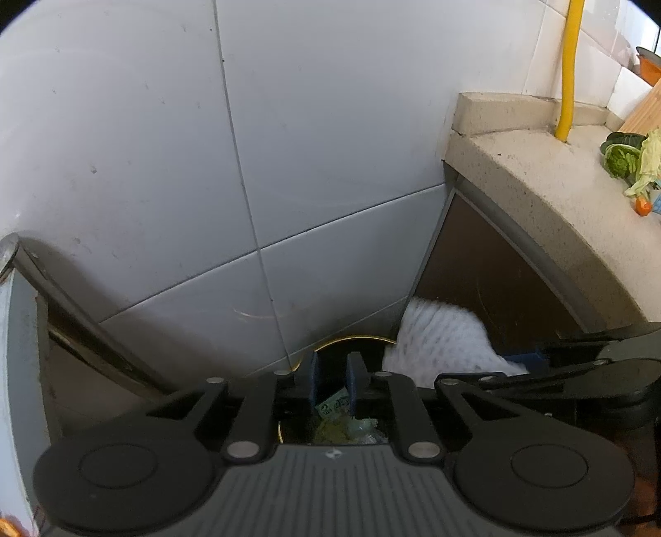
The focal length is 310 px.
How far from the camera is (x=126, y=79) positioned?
103mm

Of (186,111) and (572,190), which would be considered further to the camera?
(572,190)

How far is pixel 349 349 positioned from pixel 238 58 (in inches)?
15.01

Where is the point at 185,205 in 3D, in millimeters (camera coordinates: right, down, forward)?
(-100, -55, 187)

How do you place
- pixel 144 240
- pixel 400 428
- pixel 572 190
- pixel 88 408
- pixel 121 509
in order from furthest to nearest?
1. pixel 88 408
2. pixel 572 190
3. pixel 144 240
4. pixel 400 428
5. pixel 121 509

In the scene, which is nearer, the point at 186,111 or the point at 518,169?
the point at 186,111

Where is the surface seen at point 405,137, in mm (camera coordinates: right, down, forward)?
(62, -129, 239)

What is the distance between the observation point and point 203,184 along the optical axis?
7.18 inches

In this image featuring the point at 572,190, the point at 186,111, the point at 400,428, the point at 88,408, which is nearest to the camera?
the point at 400,428

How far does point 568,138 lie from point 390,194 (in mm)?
290

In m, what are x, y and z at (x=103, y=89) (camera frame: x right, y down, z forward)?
(-0.117, -0.101, 0.099)

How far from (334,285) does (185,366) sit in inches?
8.07

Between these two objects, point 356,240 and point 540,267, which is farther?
point 356,240

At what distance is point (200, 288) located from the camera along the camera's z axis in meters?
0.25

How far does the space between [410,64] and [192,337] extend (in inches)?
12.66

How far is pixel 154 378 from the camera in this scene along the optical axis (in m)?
0.28

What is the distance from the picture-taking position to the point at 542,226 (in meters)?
0.21

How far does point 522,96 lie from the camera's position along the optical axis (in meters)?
0.25

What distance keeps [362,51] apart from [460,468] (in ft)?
0.72

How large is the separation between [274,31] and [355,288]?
316 millimetres

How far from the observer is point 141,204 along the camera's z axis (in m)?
0.17

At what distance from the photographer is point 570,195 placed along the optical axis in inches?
8.26

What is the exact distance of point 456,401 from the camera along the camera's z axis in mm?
81
